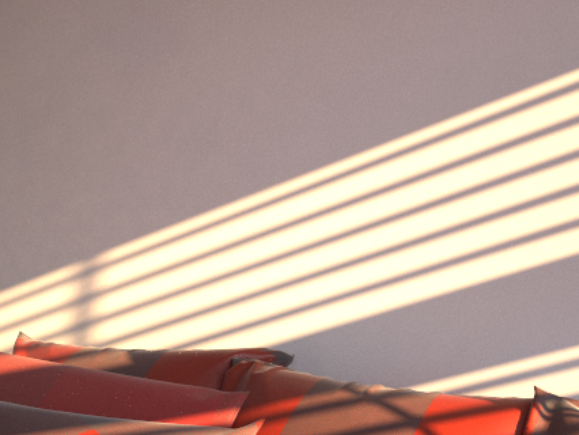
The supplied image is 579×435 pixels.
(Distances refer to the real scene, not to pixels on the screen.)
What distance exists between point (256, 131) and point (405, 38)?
1.38 ft

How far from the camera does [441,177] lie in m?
2.59

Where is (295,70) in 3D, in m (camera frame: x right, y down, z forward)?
(0.01, -0.34, 2.82)

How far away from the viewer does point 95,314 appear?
307 cm

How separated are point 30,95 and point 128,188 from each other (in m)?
0.46

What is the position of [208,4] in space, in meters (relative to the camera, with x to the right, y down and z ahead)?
(-0.20, -0.52, 2.99)

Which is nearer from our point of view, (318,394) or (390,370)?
(318,394)

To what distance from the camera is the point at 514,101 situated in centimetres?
252

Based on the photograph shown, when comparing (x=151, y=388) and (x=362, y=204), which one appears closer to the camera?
(x=151, y=388)

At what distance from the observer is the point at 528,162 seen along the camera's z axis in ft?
8.17

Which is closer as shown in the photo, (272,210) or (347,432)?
(347,432)

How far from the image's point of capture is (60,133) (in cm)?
321

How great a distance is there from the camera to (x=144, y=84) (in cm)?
307

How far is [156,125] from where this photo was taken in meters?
3.03

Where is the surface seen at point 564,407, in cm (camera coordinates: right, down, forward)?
(49, 34, 219)

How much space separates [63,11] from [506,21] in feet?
4.19

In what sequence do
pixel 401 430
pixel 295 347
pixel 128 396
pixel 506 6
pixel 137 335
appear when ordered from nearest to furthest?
pixel 401 430 → pixel 128 396 → pixel 506 6 → pixel 295 347 → pixel 137 335

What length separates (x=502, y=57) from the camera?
8.36 feet

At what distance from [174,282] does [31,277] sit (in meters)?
0.49

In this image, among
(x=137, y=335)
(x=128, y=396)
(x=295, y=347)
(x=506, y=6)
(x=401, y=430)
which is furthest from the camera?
(x=137, y=335)

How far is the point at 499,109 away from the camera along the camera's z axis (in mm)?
2537

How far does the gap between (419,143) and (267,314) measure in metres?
0.53

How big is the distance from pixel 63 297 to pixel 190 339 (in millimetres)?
443
